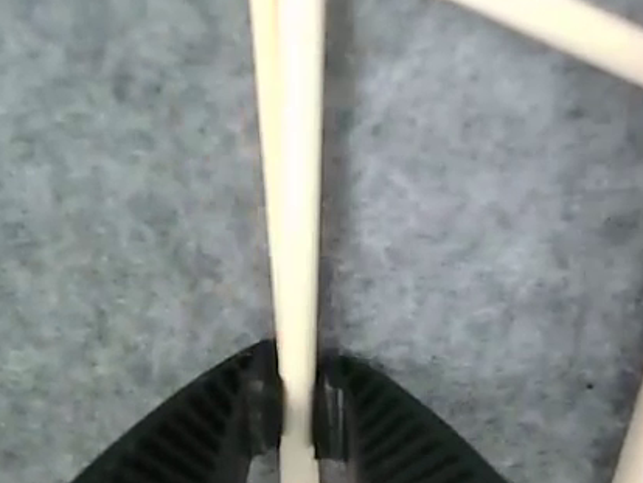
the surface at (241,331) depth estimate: 14 cm.
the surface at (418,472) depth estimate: 10 cm.
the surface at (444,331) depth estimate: 13 cm.
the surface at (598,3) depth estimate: 10 cm.
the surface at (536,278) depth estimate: 13 cm.
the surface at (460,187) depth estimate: 12 cm.
